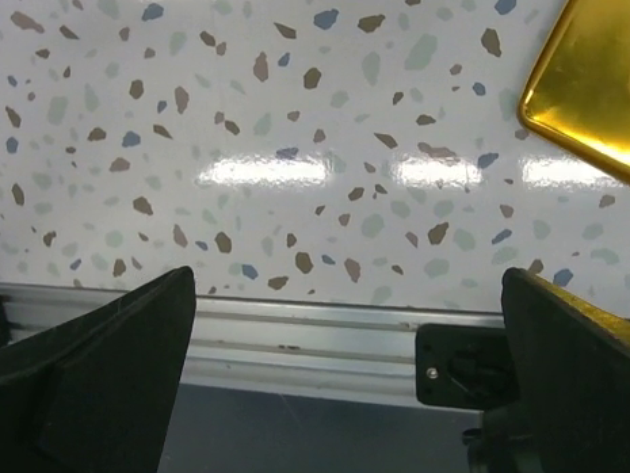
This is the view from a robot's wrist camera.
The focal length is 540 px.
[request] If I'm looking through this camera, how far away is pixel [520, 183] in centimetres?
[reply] 36.4
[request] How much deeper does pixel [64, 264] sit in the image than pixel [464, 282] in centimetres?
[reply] 11.0
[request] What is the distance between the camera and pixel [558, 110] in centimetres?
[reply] 33.7
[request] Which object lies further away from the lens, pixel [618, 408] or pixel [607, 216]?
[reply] pixel [607, 216]
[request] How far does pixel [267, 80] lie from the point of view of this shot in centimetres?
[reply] 39.3
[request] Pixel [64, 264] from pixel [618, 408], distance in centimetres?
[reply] 51.2
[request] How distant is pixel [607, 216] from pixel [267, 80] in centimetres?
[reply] 26.1
